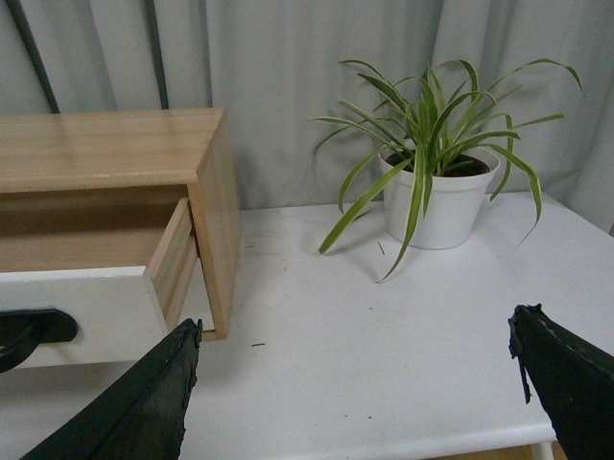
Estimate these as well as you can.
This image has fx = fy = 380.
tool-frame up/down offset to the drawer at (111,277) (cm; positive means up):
-7.0
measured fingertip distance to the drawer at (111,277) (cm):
18.5
